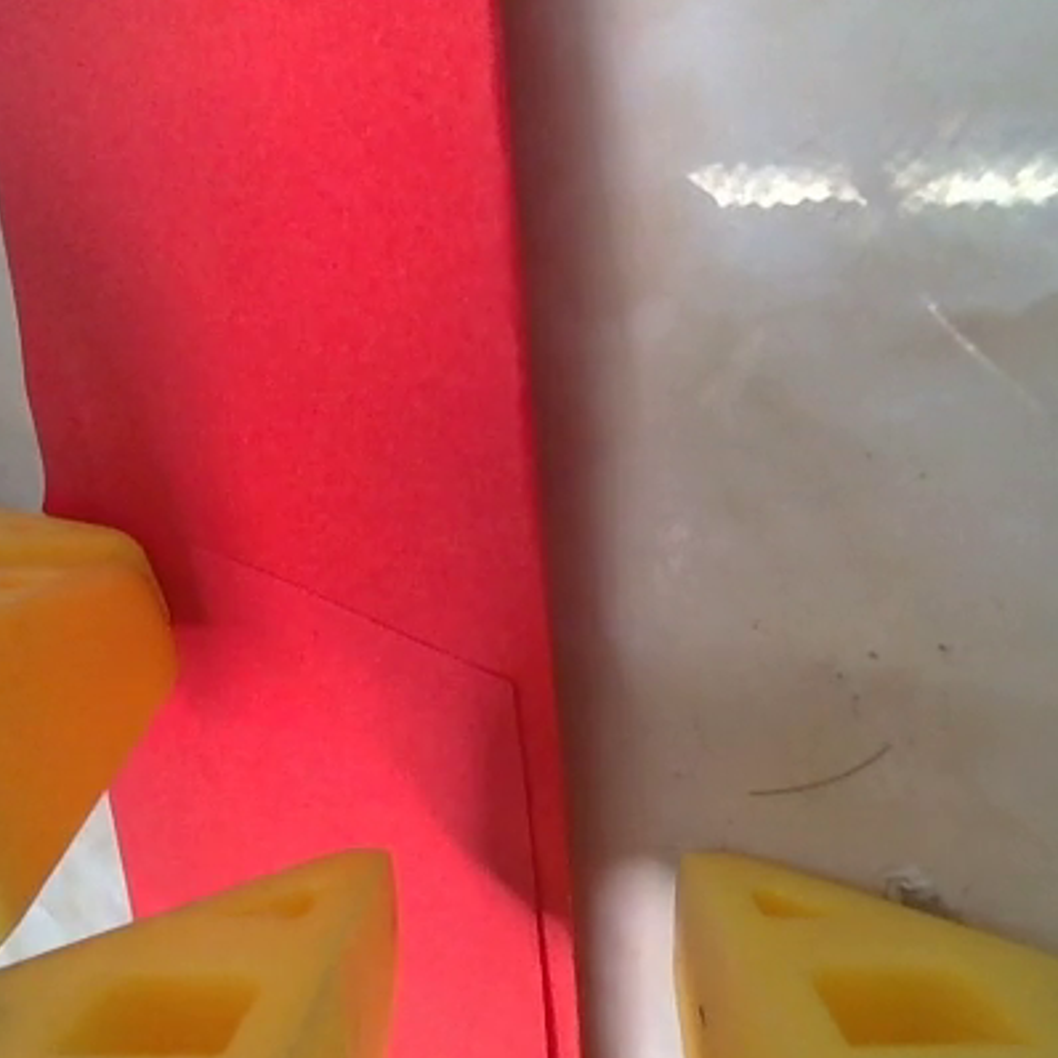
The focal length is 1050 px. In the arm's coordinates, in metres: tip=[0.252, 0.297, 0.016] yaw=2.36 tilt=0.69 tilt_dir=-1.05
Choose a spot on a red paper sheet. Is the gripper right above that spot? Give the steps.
Red paper sheet: at (232, 51)
Going straight down, the gripper lands at: (577, 866)
Gap right in the picture ≈ -0.039 m
Gap up in the picture ≈ 0.074 m
Picture right, in the arm's axes = (cos(yaw), sin(yaw)) = (cos(2.36), sin(2.36)) = (-0.710, 0.704)
Picture up, in the arm's axes = (-sin(yaw), cos(yaw)) = (-0.704, -0.710)
Move = gap right * picture right + gap up * picture up = -0.039 * (-0.710, 0.704) + 0.074 * (-0.704, -0.710) = (-0.024, -0.080) m
Goal = tip + move = (0.252, 0.297) + (-0.024, -0.080) = (0.228, 0.217) m
Length of the move = sqrt((-0.024)^2 + (-0.080)^2) = 0.084 m
Lined up (within 0.02 m)? 0.084 >= 0.02, so no
